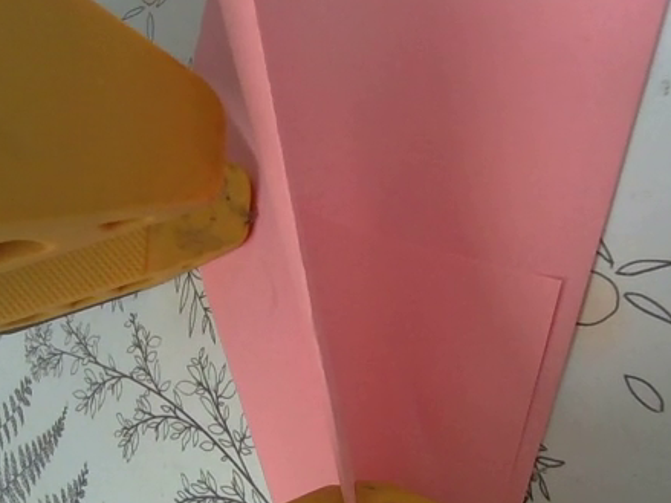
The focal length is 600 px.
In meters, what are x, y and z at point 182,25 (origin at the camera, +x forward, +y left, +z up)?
(0.149, 0.036, 0.054)

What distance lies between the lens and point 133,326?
149mm

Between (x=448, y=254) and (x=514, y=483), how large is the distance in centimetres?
3.6

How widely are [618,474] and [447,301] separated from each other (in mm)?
35

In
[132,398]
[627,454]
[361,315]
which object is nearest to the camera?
[627,454]

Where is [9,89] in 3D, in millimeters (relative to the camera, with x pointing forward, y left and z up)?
(62, 33, 16)

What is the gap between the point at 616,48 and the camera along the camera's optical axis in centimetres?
8.4

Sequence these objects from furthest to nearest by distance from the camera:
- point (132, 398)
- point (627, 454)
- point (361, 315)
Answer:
point (132, 398)
point (361, 315)
point (627, 454)

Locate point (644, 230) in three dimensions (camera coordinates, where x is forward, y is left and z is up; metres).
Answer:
(0.079, -0.041, 0.003)

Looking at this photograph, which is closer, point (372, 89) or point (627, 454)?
point (627, 454)

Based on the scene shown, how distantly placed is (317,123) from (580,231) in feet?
0.169

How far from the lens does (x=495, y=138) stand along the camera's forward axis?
93 mm

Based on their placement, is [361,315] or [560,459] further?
[361,315]

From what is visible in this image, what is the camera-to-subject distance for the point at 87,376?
0.159m

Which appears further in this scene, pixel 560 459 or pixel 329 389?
pixel 329 389

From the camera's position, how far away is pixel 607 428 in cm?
7.9

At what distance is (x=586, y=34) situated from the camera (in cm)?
8.6

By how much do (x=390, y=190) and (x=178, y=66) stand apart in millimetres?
40

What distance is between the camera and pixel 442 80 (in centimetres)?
9.9

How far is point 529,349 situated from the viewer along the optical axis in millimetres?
87

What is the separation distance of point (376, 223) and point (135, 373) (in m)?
0.078

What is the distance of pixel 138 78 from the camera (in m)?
0.074
